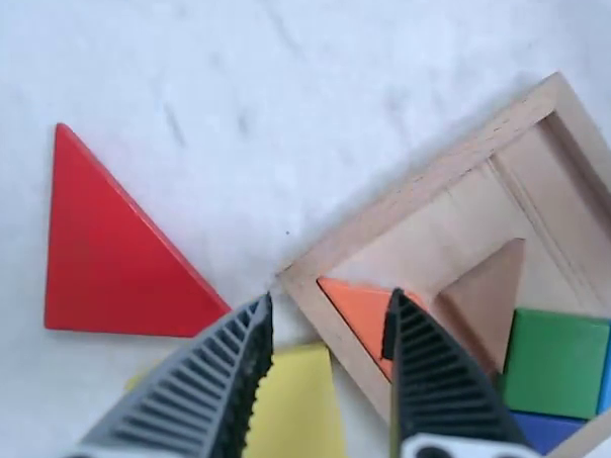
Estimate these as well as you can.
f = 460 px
How far off is the square wooden tray at [431, 184] from whoever took this picture? A rough figure will do. Tell me briefly.
The camera is 17 cm from the square wooden tray at [431, 184].
Depth reading at the spot at [242, 358]? A rough figure will do. Tell me briefly.
Estimated at 10 cm.
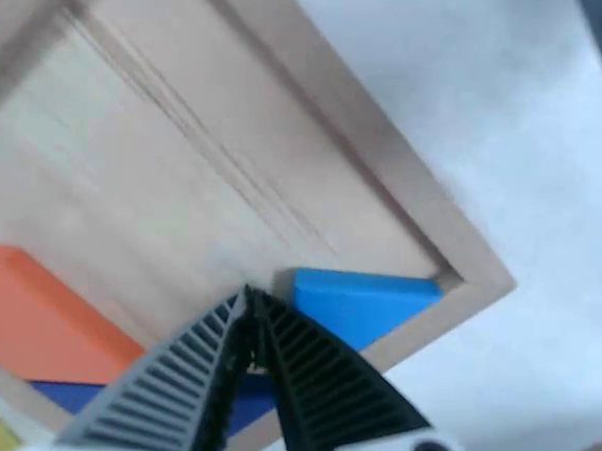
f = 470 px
How far off is the spot at [219, 79] from whoever took this picture? A rough figure will do. Tell me briefly.
The camera is 10 cm from the spot at [219, 79].
Depth reading at the spot at [373, 45]? A rough figure will do. Tell me briefly.
Estimated at 10 cm.
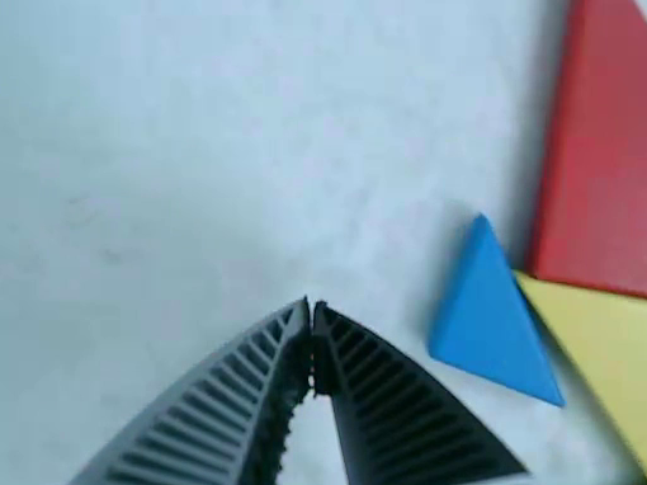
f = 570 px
How far off is the small blue triangle at [486, 312] from whoever took this picture? A rough figure will do. Tell me briefly.
The camera is 13 cm from the small blue triangle at [486, 312].
Depth reading at the spot at [306, 23]? A rough figure will do. Tell me briefly.
Estimated at 12 cm.
